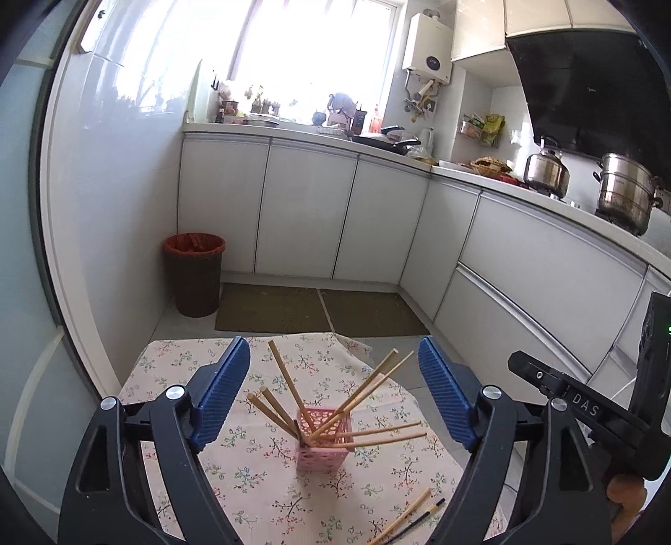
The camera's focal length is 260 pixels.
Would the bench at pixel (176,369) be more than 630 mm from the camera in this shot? no
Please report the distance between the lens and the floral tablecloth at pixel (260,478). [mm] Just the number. 289
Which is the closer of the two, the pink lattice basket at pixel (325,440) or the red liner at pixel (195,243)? pink lattice basket
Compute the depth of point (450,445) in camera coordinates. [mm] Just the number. 633
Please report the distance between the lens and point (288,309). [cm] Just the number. 118
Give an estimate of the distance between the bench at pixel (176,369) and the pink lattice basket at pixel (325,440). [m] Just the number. 0.34
